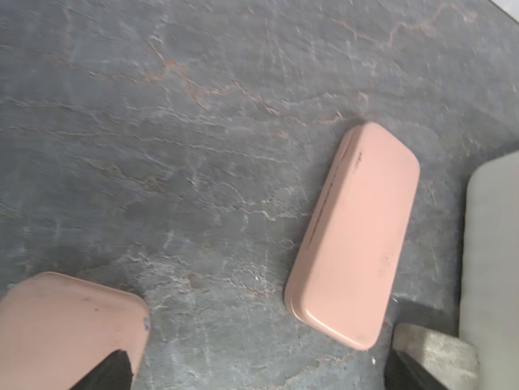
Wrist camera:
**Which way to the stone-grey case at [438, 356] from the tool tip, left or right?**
right

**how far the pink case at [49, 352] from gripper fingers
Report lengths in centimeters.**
10.5

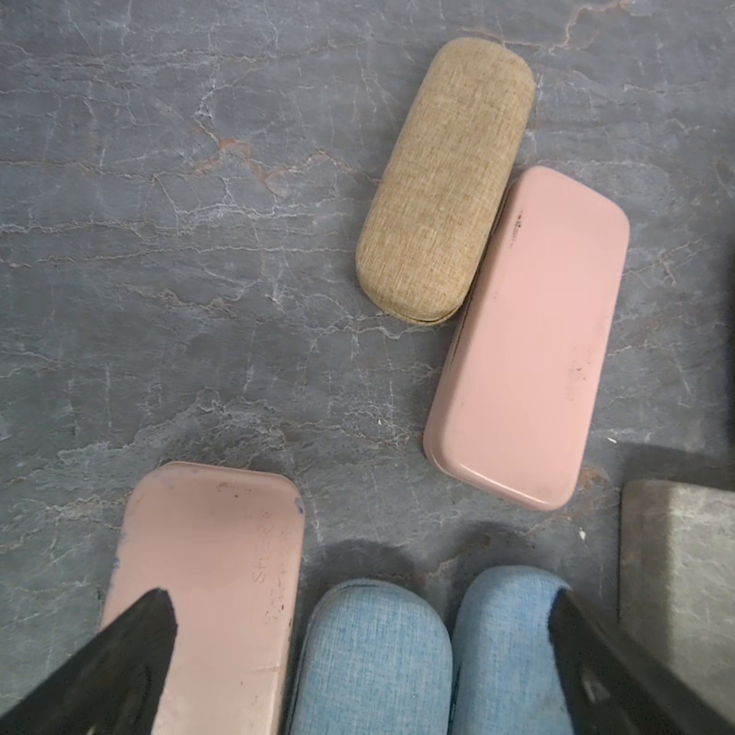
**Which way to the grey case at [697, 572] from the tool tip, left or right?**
right

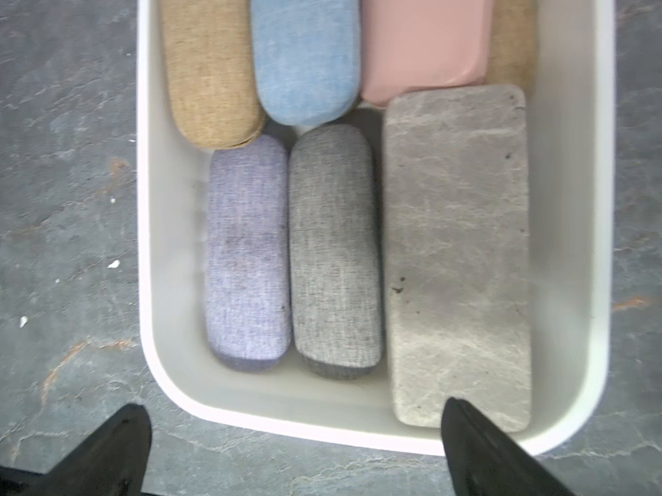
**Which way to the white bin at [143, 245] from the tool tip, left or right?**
left

